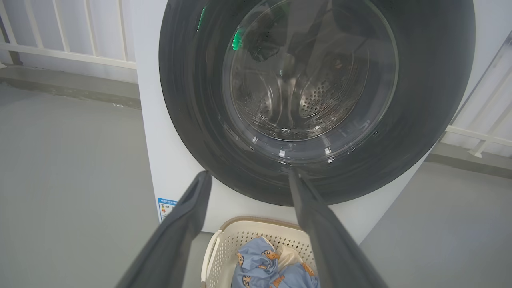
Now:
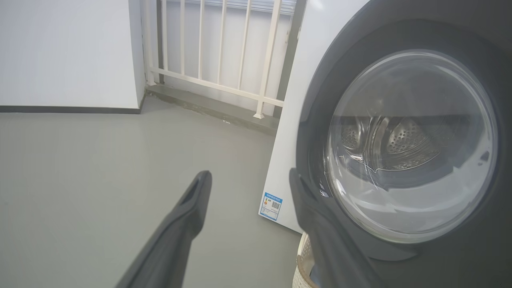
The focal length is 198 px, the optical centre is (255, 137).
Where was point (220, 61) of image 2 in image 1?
[89, 23]
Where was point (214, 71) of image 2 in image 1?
[85, 40]
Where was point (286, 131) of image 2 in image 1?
[161, 111]
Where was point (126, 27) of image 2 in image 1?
out of view
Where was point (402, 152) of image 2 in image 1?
[315, 116]
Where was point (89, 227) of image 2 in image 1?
out of view
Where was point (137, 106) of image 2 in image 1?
out of view
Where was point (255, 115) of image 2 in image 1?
hidden
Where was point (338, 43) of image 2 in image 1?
out of view
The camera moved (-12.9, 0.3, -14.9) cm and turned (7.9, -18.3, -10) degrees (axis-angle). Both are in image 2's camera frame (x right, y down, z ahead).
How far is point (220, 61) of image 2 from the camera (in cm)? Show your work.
Match in image 1: (89, 23)
Lens distortion: too large to triangulate
Estimated depth ≈ 130.7 cm
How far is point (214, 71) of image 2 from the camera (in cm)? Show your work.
Match in image 1: (85, 40)
Lens distortion: too large to triangulate
Estimated depth ≈ 137.7 cm
